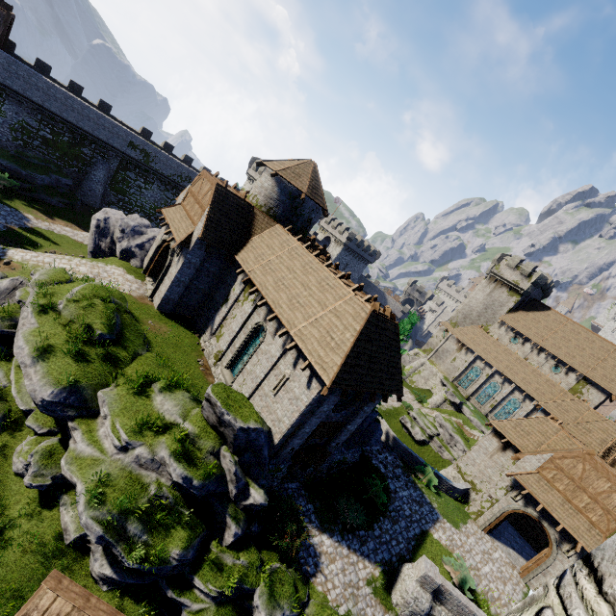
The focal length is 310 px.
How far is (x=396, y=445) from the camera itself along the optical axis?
82.9ft

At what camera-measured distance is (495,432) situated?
86.8ft

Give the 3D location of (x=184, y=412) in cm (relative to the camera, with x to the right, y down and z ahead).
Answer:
(-528, 446, 1314)

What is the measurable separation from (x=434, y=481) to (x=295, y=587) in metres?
14.2

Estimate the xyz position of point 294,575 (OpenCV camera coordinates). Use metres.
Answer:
(-0.61, 11.68, 13.47)

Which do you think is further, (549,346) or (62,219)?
(549,346)

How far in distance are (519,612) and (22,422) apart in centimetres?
1840

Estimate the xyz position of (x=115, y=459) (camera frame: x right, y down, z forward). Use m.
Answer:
(-7.28, 5.72, 11.62)

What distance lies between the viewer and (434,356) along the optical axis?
161 ft

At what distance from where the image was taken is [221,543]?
12336 millimetres

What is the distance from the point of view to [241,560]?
1228 cm

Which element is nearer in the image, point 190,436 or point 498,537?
point 190,436

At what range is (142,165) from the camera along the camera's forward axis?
39.7 m

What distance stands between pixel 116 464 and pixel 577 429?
117 feet

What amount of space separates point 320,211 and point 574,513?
26.5 m

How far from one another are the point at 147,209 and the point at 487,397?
2141 inches

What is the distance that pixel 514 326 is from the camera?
45.2m

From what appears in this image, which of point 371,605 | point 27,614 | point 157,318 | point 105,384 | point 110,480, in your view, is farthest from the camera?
point 157,318

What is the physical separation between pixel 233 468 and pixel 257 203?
670 inches

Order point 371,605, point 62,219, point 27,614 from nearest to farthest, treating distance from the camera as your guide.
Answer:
point 27,614
point 371,605
point 62,219

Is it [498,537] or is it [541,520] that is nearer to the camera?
[541,520]

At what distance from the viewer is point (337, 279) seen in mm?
16719

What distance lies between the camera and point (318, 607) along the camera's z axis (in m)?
13.3
